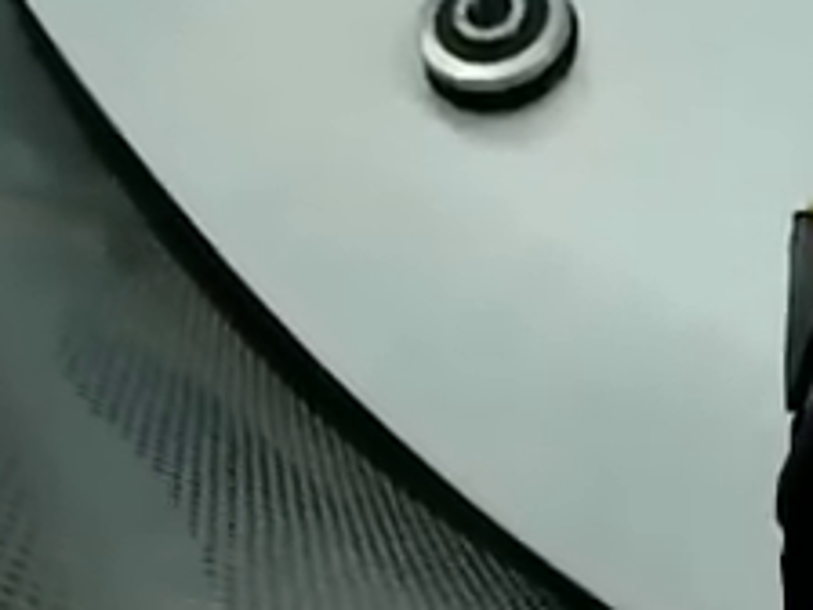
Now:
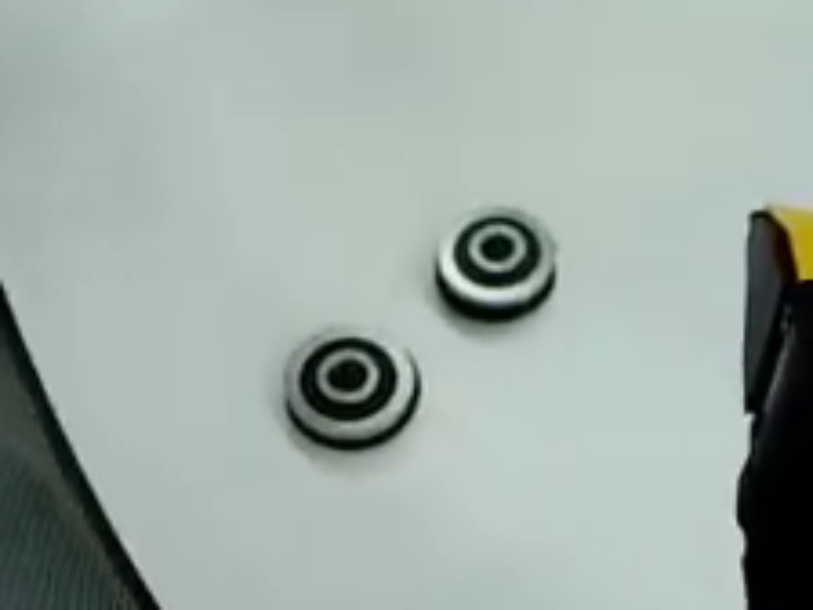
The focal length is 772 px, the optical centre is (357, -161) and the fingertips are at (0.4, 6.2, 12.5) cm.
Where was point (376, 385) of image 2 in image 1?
[524, 15]
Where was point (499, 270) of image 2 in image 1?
out of view
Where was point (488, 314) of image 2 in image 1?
out of view
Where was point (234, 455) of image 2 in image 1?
[376, 157]
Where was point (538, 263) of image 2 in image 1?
out of view
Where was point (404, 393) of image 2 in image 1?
[559, 18]
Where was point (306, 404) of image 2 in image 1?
[446, 55]
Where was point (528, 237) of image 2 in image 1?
out of view
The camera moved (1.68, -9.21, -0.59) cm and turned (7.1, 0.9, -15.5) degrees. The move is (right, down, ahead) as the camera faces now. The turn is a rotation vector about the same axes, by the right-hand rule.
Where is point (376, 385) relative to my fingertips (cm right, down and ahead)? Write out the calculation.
Same point in image 1: (524, 15)
Lens distortion: too large to triangulate
Depth ≈ 20.2 cm
Right of the camera ≈ 0.6 cm
Down from the camera ≈ 17.4 cm
From the fingertips = (right, down, depth) − fingertips = (0.6, 17.4, 20.2) − (0.4, 6.2, 12.5) = (0.2, 11.2, 7.7) cm
Between the fingers? no
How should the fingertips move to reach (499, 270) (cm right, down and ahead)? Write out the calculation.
Same point in image 1: out of view, so can't triangulate
Depth ≈ 23.5 cm
Right of the camera ≈ 4.9 cm
Down from the camera ≈ 14.9 cm
From the fingertips = (right, down, depth) − fingertips = (4.9, 14.9, 23.5) − (0.4, 6.2, 12.5) = (4.5, 8.7, 11.0) cm
Between the fingers? no
